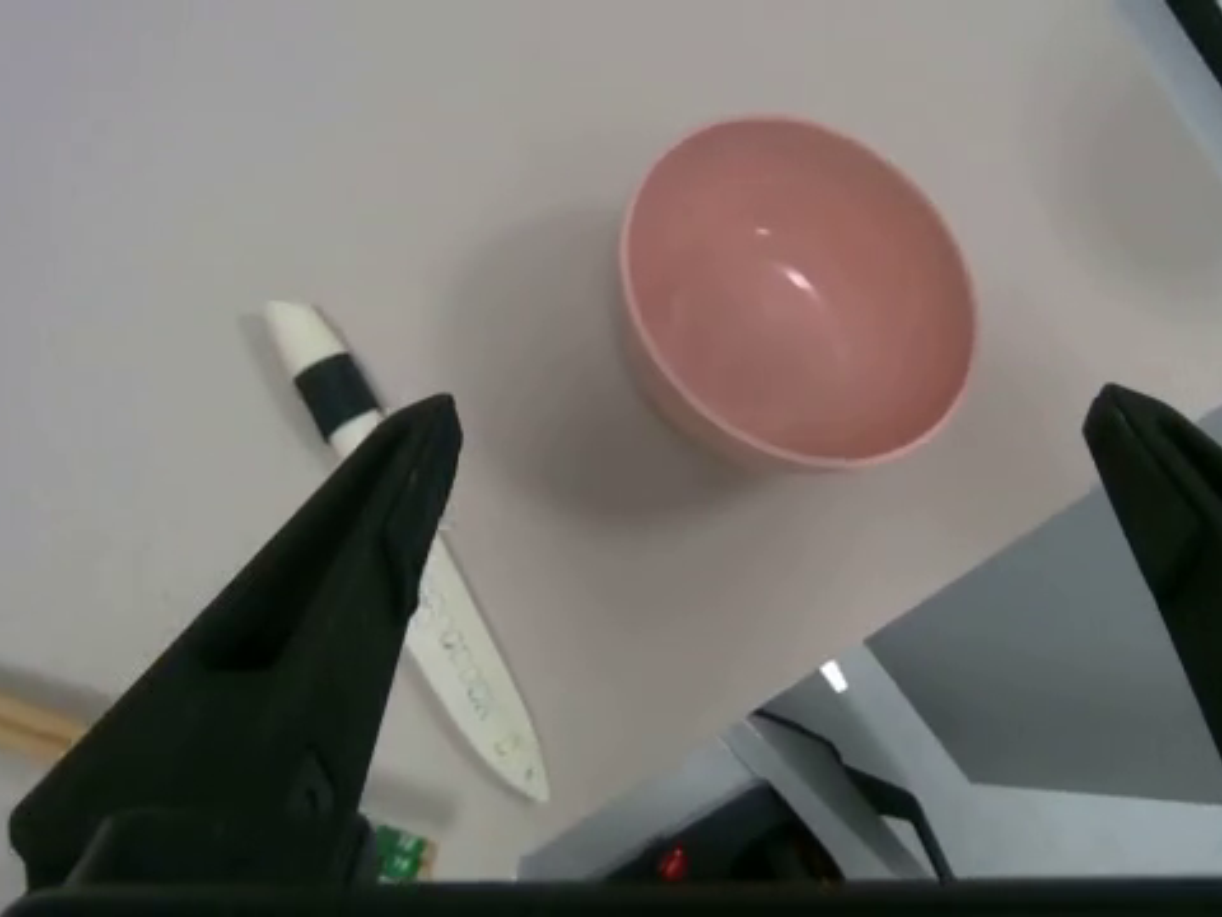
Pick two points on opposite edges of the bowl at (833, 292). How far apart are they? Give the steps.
Actual size ~ 13.9 cm
Edges: (625, 292), (971, 292)
Size in pixels = 971 - 625 = 346 px
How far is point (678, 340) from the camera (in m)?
0.364
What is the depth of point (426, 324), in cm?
34.0
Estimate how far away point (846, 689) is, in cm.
107.7
